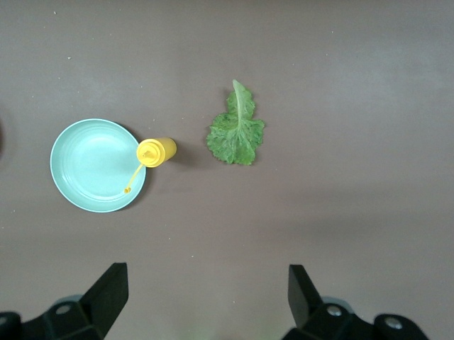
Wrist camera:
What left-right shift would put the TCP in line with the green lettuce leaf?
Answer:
right: 2.6 centimeters
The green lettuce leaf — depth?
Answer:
57.9 centimeters
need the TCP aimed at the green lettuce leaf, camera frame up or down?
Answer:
up
